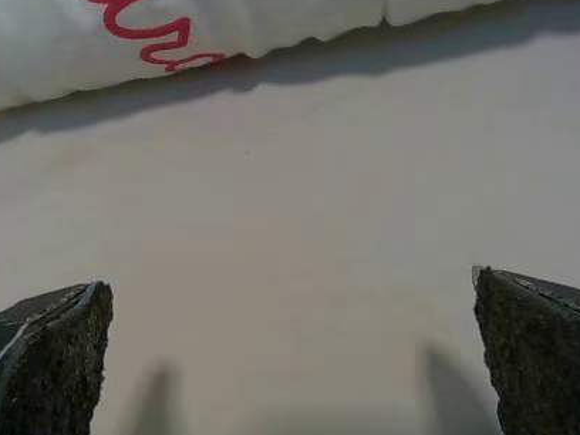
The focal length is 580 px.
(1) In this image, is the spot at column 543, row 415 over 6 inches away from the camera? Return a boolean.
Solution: False
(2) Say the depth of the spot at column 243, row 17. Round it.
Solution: Approximately 7 inches.
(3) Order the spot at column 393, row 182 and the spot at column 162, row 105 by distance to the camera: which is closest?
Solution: Should be the spot at column 393, row 182.
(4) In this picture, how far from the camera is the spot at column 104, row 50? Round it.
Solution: About 7 inches.
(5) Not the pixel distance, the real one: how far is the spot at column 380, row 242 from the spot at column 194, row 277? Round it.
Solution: Best guess: 2 inches.
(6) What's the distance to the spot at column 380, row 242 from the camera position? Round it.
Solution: Roughly 7 inches.
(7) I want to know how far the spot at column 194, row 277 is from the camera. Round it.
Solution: Maybe 7 inches.
